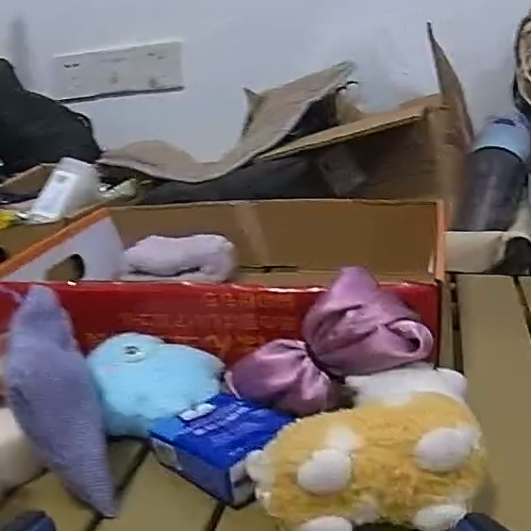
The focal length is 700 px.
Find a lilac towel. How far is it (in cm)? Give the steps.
Position in the image: (182, 254)
Opposite edges: (122, 255), (236, 259)
Size in pixels = √((236 - 122)² + (259 - 255)²) = 114 px
Actual size ≈ 10.8 cm
Depth = focal length × actual size / size in pixels = 700 × 10.8 / 114 = 66.3 cm
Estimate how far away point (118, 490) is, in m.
0.366
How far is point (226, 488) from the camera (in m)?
0.338
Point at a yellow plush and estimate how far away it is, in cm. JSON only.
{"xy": [378, 458], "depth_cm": 29.2}
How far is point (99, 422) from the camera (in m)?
0.344
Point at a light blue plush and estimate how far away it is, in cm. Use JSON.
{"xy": [154, 379], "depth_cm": 41.2}
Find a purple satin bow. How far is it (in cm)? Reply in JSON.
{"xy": [333, 345], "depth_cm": 37.2}
